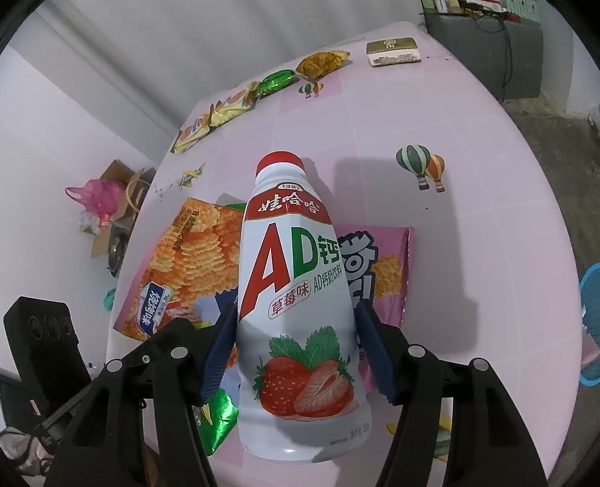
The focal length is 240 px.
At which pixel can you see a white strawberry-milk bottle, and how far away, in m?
(294, 302), 0.094 m

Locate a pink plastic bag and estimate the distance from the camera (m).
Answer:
(106, 202), 0.874 m

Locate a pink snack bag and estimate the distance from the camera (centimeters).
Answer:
(386,271), 13.5 centimeters

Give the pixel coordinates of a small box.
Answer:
[393,52]

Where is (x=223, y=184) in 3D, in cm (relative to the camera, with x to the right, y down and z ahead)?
(-9.2, -7.2, 27.0)

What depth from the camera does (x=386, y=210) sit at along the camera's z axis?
16.4 cm

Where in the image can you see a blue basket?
(594, 325)

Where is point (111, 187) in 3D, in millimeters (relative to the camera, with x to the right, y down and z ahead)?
(-949, -290, 896)

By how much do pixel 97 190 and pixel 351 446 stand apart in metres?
1.33

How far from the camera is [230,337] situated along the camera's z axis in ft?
0.32

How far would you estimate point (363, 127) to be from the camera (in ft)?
0.68

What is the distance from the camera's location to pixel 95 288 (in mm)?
1003

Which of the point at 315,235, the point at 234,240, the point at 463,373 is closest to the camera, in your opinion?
the point at 463,373

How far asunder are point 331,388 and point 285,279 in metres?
0.05

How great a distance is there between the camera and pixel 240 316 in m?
0.10

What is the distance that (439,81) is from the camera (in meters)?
0.19

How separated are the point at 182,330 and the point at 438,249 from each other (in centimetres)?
17.4

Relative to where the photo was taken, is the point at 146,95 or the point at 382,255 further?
the point at 146,95

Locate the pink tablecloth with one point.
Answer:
(471,225)

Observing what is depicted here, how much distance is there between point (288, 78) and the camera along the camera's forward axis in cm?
29.8

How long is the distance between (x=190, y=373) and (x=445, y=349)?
132 millimetres

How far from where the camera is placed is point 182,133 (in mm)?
396

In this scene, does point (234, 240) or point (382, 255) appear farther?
point (234, 240)
